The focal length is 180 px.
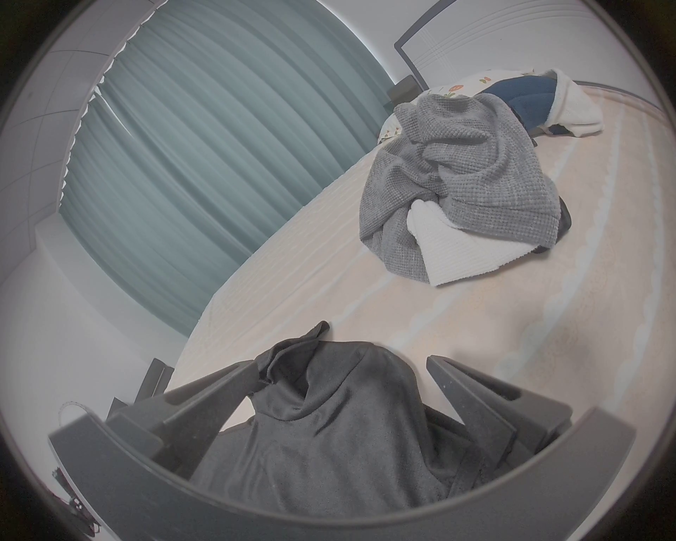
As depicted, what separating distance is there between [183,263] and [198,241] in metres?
0.317

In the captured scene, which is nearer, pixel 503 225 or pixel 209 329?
pixel 503 225

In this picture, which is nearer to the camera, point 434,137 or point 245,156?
point 434,137

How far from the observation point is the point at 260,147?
1.041 metres

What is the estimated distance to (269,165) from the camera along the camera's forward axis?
111.6cm

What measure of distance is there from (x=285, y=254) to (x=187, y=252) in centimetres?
140.4

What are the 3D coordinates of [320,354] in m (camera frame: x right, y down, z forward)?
(-0.018, 0.089, 0.183)

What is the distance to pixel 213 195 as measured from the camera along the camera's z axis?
1.149 metres

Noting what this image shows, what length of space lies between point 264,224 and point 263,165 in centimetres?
44.1

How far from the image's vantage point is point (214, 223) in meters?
1.258

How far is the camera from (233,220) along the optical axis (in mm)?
1275

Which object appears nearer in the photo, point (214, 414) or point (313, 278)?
point (214, 414)

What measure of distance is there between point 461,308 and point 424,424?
0.093 metres

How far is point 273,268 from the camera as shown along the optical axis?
22.18 inches

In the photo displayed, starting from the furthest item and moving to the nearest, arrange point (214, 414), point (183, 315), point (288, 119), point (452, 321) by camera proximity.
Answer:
point (183, 315), point (288, 119), point (452, 321), point (214, 414)

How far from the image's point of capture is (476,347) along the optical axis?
10.5 cm

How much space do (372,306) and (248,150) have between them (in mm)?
1368

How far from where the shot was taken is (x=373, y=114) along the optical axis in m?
1.063

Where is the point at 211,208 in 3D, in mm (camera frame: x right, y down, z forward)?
(-976, -482, 1194)

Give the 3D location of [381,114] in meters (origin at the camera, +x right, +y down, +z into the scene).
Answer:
(0.327, -1.157, 1.071)

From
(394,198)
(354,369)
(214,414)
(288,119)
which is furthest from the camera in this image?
(288,119)

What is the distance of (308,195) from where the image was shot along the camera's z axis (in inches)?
49.99

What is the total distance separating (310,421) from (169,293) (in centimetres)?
225.4
